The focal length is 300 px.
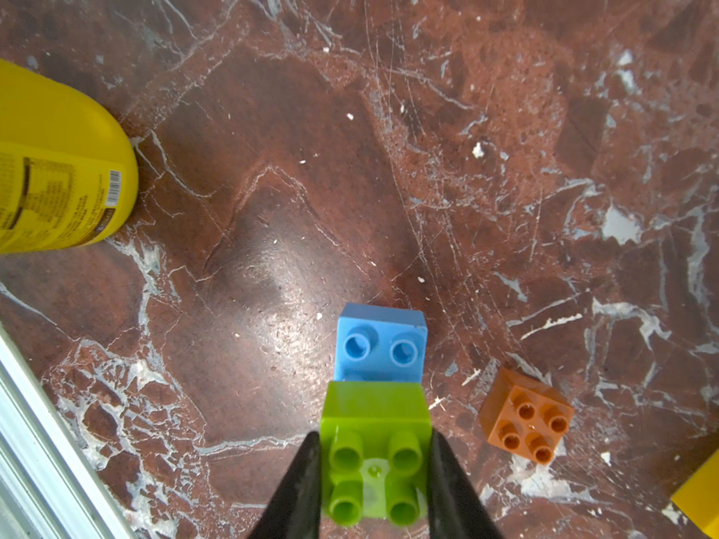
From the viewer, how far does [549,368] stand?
0.16 metres

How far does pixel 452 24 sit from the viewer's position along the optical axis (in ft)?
0.46

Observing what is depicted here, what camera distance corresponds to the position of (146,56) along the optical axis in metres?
0.16

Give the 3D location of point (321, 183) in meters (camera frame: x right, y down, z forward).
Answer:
(-0.020, -0.041, 0.157)

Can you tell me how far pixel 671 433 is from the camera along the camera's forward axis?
0.509 feet

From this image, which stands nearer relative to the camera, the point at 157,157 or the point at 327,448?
the point at 327,448

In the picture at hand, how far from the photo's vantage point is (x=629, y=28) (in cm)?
13.1

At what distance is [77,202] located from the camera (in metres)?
0.13

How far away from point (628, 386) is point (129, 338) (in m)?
0.28

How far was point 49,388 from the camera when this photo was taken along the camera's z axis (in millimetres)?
196

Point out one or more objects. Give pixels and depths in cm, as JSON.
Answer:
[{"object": "small green brick", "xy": [375, 461], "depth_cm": 8.6}]

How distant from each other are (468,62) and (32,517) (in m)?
0.37

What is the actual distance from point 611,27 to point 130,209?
9.71 inches

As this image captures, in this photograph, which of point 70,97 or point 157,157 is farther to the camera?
point 157,157

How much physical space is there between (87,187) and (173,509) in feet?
0.62

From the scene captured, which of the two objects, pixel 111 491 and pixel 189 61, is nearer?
pixel 189 61

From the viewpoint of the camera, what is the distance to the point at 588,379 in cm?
15.6

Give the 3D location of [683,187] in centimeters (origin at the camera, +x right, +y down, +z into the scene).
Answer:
(15.4, -3.7, 13.7)
